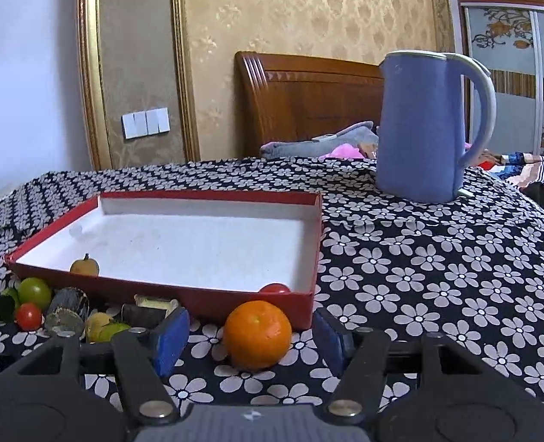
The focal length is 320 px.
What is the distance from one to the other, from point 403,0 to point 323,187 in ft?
7.152

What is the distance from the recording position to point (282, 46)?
1356mm

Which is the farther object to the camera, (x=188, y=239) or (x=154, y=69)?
(x=154, y=69)

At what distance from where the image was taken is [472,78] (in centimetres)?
36.5

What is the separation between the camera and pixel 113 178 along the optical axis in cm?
64.8

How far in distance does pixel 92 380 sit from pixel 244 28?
4.648ft

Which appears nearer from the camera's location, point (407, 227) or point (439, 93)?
point (407, 227)

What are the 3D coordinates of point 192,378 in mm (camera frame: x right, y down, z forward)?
(-48, 95, 175)

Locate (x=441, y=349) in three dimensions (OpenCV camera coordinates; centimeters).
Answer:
(4.8, 3.5, 7.6)

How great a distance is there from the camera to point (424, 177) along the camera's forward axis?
1.443 ft

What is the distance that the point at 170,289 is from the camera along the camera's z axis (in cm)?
21.3

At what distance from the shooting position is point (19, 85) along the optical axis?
78.9 cm

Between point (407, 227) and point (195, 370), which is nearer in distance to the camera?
point (195, 370)

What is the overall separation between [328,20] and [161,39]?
942 millimetres

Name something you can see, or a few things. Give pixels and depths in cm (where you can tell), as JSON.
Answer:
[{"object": "small brown fruit", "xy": [84, 267]}, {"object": "red tomato", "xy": [275, 289], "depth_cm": 22.8}, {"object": "blue kettle", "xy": [426, 123], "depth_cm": 41.7}]

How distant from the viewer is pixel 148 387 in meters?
0.060

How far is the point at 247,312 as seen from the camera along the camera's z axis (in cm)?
18.9

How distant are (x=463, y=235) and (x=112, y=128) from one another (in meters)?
1.076
